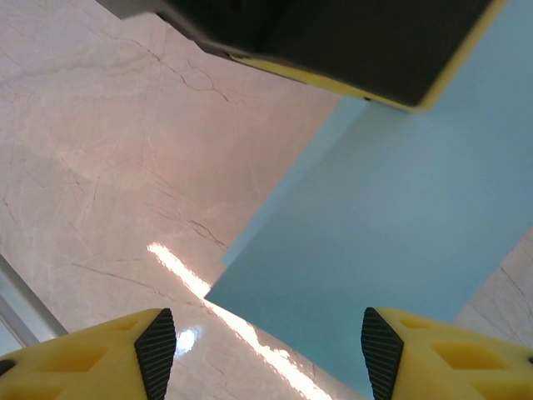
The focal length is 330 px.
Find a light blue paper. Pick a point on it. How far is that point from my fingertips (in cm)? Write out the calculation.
Where the fingertips would meet: pixel (267, 324), depth: about 9.3 cm
Light blue paper: pixel (400, 220), depth: about 11.4 cm
Forward = object depth - fingertip depth = 11.4 - 9.3 = 2.1 cm
Right of the fingertips: about 4.7 cm
Down from the fingertips: about -2.8 cm
Straight-line distance = sqrt(forward^2 + right^2 + down^2) = sqrt(2.1^2 + 4.7^2 + (-2.8)^2) = 5.9 cm
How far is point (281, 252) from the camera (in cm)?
10.6
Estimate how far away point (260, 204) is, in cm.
16.2
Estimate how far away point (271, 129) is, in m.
0.166
